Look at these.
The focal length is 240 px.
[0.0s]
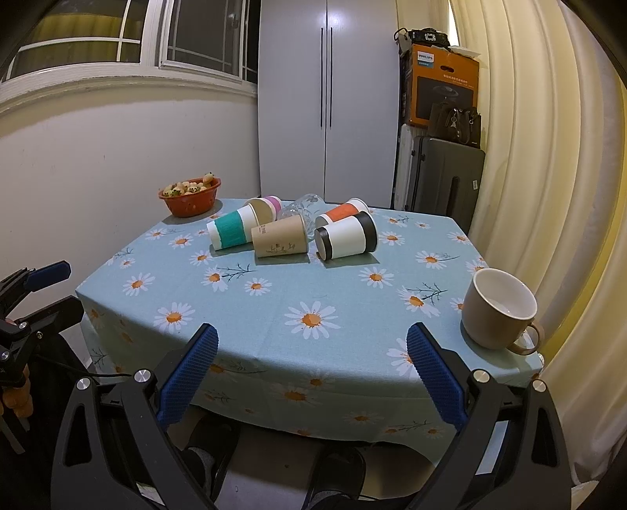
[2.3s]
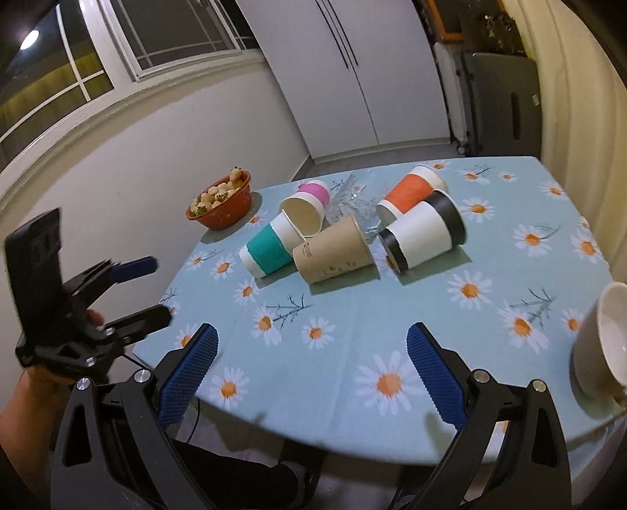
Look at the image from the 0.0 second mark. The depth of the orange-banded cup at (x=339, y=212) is 444 millimeters.
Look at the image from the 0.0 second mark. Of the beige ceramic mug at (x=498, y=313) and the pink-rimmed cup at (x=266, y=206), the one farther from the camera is the pink-rimmed cup.
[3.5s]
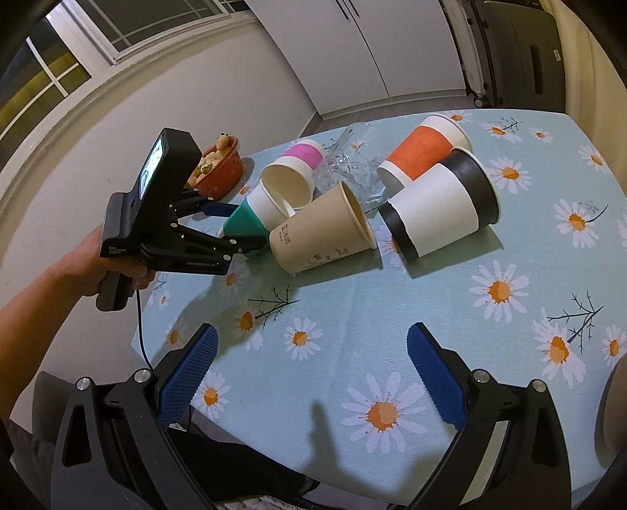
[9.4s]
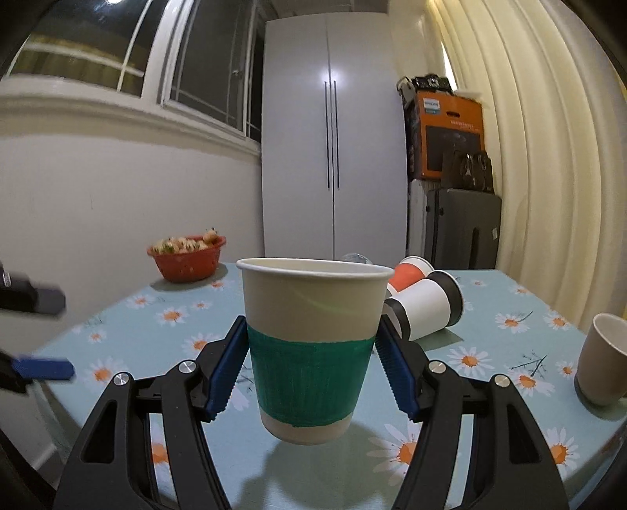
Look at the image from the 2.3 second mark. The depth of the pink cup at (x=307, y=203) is 352 millimeters.
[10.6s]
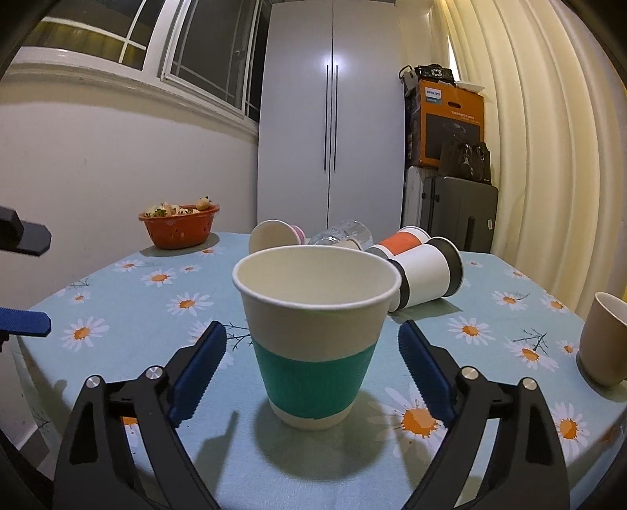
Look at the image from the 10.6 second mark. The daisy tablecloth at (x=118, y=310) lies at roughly 206 millimeters from the camera.
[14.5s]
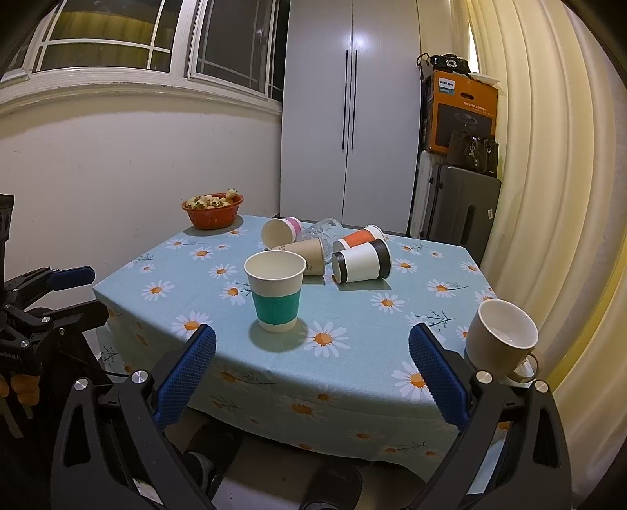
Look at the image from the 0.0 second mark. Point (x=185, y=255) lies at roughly 417 millimeters from the camera.
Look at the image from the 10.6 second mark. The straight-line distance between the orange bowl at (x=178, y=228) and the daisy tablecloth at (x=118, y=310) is 229 millimeters.
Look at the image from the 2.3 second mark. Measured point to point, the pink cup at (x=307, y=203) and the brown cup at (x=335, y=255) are 115 millimeters apart.
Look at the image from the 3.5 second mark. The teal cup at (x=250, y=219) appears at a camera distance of 260 millimeters.
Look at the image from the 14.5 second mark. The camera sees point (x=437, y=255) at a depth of 541 millimeters.
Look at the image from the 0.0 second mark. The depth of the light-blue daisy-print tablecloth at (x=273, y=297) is 324 millimeters.
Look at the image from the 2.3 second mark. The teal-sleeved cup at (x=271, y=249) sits 329 millimeters from the camera.
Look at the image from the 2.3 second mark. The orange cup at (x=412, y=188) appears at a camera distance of 285 millimeters.
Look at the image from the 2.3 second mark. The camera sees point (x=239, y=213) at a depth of 530 millimeters.
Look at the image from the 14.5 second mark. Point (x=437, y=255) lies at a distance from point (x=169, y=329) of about 585 millimeters.
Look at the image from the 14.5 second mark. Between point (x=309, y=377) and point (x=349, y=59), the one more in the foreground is point (x=309, y=377).
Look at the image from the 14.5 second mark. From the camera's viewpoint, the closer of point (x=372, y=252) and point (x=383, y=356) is point (x=383, y=356).
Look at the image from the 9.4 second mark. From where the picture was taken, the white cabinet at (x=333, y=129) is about 1449 millimeters away.
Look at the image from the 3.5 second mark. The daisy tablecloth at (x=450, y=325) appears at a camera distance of 158 millimeters.
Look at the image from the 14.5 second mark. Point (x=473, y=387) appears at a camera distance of 60 millimeters.
